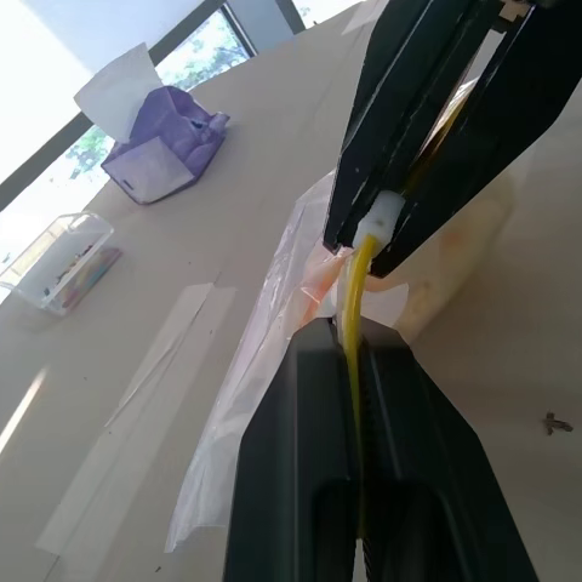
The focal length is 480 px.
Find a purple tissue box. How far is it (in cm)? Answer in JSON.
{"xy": [176, 138], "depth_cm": 46.0}
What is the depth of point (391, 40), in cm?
8.0
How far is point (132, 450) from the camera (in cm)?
25.5
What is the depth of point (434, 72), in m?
0.078
